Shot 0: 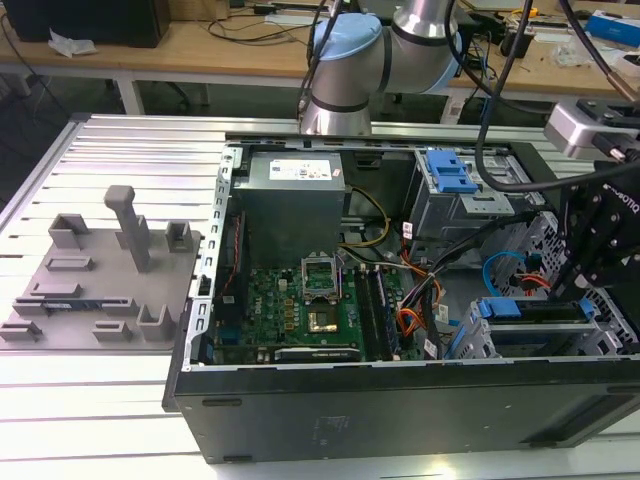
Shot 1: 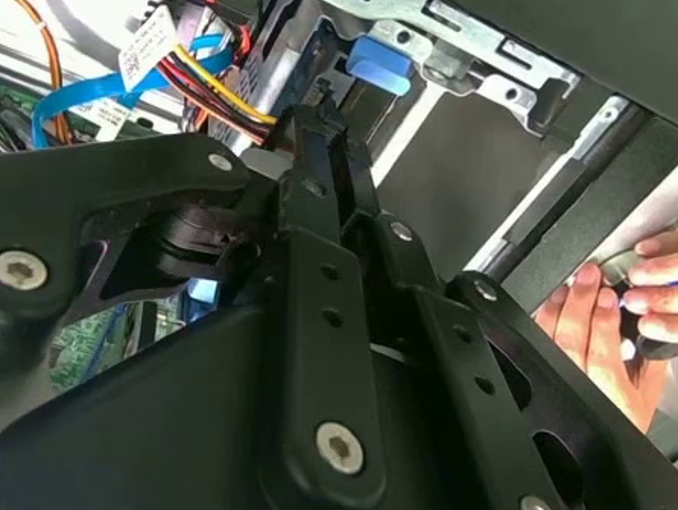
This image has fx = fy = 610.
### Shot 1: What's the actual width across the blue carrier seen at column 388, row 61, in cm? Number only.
1.0

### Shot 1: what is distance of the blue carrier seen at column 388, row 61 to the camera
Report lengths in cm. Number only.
15.4

